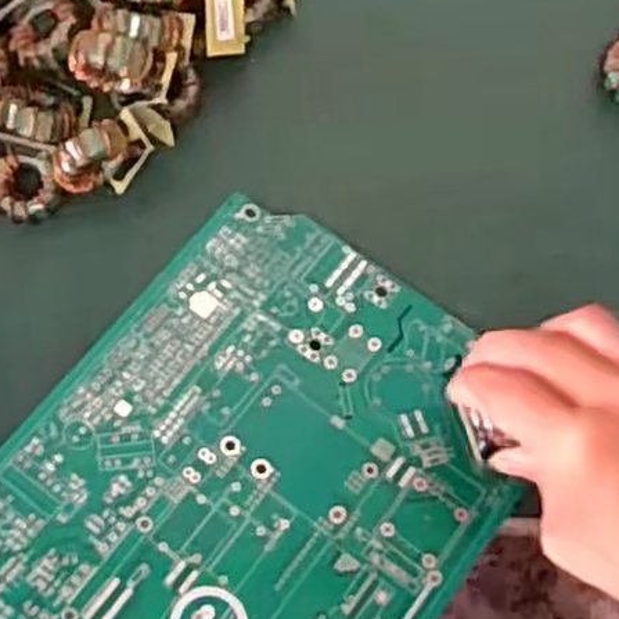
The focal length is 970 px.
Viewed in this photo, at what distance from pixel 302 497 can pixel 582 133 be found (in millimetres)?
208

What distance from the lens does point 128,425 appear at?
0.390m

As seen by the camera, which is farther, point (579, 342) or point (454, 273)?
point (454, 273)

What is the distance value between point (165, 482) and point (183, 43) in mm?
192

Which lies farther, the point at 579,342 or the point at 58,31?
the point at 58,31

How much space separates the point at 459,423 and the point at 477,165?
123 millimetres

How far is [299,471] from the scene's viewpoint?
39.3 cm

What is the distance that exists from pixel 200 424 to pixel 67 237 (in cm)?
12.5

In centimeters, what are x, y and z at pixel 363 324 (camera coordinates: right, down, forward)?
(2.3, 0.7, 42.8)

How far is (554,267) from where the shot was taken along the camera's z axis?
453mm

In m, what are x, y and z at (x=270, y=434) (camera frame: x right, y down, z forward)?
(-0.016, 0.051, 0.399)

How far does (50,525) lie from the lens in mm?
368

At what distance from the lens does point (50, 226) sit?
0.461 m

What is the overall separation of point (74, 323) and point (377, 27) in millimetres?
197

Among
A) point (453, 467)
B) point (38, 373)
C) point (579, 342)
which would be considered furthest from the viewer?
point (38, 373)

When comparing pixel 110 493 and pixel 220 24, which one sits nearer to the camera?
pixel 110 493

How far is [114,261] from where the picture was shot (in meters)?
0.459

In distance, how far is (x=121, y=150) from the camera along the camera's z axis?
1.388ft

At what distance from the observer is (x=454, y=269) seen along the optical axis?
0.449m

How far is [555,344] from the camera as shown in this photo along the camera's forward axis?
369 mm

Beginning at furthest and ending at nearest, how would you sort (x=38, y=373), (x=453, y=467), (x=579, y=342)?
(x=38, y=373) → (x=453, y=467) → (x=579, y=342)

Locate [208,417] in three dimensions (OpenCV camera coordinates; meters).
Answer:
(-0.042, 0.045, 0.398)

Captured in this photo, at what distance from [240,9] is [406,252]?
0.433ft
